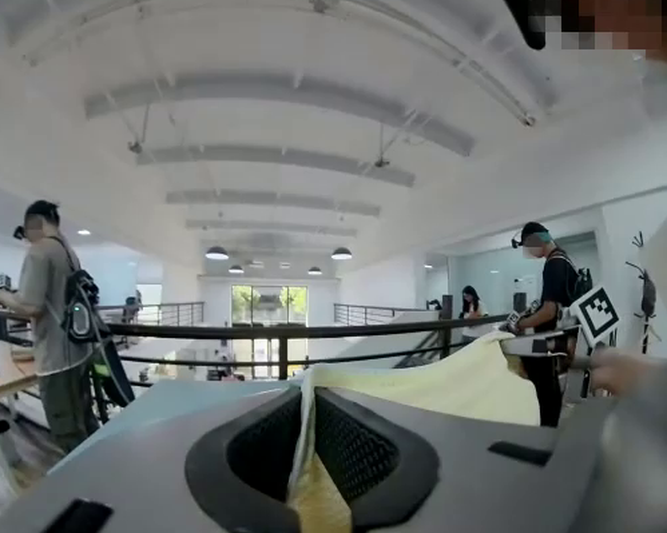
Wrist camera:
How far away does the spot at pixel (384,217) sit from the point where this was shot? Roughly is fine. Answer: About 580 centimeters
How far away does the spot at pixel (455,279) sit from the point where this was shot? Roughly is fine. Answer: About 535 centimeters
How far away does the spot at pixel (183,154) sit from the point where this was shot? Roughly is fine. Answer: About 285 centimeters
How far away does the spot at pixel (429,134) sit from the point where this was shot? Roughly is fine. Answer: About 274 centimeters
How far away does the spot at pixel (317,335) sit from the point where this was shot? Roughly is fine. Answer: About 134 centimeters
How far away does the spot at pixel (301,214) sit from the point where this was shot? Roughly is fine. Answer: About 565 centimeters
